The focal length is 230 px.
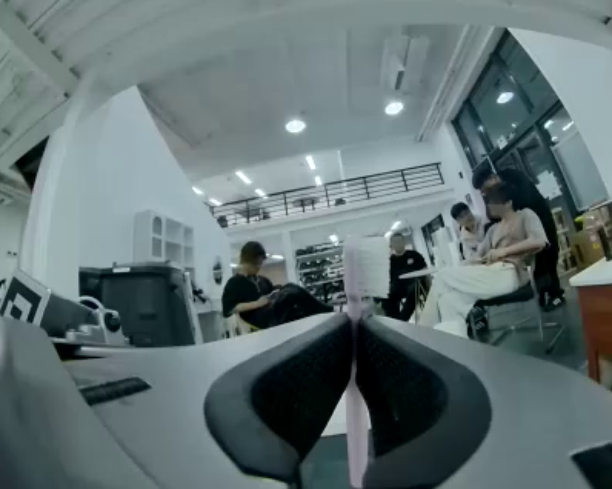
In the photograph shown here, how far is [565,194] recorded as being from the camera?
7.701 feet

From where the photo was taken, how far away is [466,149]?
497.8 cm

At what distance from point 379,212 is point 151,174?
5.36 m

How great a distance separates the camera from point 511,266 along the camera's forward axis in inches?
41.77

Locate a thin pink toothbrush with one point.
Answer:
(355, 415)

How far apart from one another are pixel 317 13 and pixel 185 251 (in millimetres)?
3403

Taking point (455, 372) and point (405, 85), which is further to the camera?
point (405, 85)

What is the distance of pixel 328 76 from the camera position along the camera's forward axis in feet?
15.56

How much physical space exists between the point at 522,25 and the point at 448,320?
7.920 ft

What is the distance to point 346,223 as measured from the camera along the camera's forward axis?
6.62 meters

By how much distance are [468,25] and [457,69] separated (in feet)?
4.25

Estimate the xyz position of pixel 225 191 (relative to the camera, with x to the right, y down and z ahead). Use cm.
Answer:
(-264.4, -162.4, 740.0)

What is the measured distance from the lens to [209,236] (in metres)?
4.39

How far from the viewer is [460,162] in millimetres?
5028

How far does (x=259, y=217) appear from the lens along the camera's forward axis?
719.5cm

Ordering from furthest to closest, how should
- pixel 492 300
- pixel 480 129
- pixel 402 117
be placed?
pixel 402 117 > pixel 480 129 > pixel 492 300

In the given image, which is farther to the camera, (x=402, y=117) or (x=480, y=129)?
(x=402, y=117)

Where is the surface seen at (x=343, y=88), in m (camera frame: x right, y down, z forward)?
(0.845, -4.050, 5.110)
